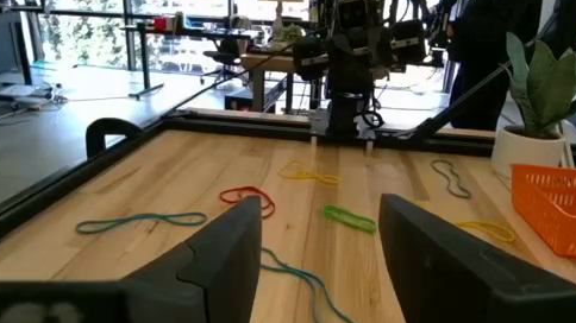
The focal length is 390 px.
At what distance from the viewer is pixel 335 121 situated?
749 millimetres

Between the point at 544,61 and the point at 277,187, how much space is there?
433 mm

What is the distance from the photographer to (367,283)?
1.241ft

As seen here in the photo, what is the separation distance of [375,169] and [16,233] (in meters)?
0.50

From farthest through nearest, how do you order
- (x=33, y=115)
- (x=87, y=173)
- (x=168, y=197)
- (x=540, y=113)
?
1. (x=33, y=115)
2. (x=540, y=113)
3. (x=87, y=173)
4. (x=168, y=197)

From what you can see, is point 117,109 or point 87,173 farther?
point 117,109

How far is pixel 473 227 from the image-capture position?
483 millimetres

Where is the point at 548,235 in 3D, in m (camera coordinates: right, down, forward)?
(0.302, 0.086, 0.446)

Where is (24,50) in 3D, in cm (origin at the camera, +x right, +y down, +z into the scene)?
(-272.6, -115.1, 391.3)

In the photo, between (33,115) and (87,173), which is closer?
(87,173)

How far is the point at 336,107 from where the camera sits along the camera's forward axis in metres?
0.74

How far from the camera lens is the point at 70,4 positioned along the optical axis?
12.707ft

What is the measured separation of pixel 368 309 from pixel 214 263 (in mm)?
310

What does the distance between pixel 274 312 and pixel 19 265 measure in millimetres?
253

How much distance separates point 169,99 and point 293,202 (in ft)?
11.69

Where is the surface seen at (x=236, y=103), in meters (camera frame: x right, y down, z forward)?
(-0.394, -0.442, 2.930)

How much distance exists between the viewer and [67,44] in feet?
13.19

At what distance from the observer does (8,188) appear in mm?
2218

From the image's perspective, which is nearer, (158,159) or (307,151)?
(158,159)

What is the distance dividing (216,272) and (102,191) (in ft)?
1.71

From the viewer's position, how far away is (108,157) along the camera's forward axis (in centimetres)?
61.0

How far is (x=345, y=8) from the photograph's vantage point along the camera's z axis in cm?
55.8

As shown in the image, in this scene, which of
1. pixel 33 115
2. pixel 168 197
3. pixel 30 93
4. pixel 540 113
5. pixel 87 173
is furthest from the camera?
pixel 30 93
